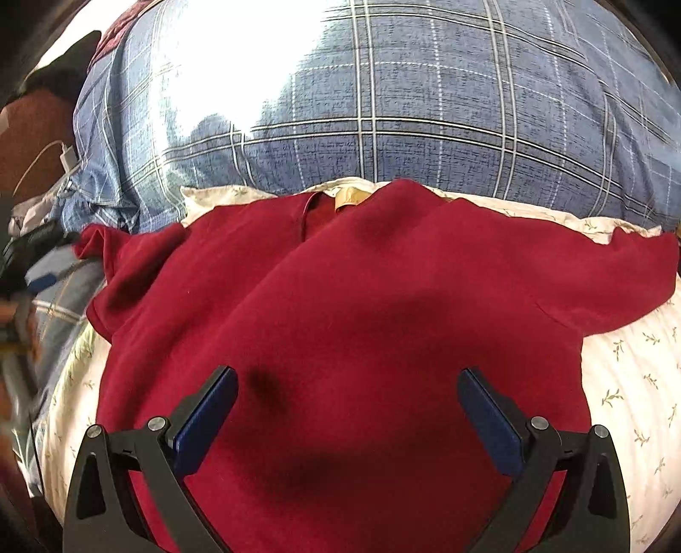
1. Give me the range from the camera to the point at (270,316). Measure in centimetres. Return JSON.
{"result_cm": 13.5}
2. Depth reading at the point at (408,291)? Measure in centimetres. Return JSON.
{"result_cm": 14.0}
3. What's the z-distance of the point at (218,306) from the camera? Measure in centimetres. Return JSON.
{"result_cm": 15.6}
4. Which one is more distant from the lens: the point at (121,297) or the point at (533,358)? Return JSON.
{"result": "point at (121,297)"}
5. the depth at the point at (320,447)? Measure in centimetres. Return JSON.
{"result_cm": 10.0}
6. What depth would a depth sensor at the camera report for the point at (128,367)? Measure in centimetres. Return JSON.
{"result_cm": 12.2}
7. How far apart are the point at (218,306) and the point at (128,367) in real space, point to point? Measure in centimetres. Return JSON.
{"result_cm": 8.2}
